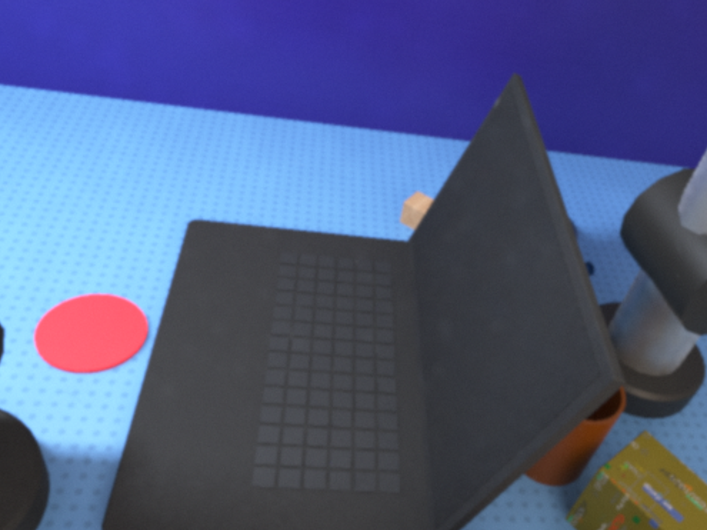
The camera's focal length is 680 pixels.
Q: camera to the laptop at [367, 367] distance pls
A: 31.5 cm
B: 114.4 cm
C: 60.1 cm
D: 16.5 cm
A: C
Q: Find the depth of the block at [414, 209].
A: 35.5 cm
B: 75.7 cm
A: B
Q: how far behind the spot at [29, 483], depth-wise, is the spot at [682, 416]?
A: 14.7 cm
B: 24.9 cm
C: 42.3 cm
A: A
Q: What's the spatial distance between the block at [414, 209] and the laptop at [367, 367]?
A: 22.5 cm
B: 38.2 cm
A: A
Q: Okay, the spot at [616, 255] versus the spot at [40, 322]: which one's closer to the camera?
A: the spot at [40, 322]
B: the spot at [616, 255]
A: A
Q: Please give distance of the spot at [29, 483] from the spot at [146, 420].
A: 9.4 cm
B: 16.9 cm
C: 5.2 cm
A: A
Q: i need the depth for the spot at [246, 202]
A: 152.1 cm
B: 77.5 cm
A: B
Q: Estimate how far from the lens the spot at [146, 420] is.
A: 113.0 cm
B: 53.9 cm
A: B
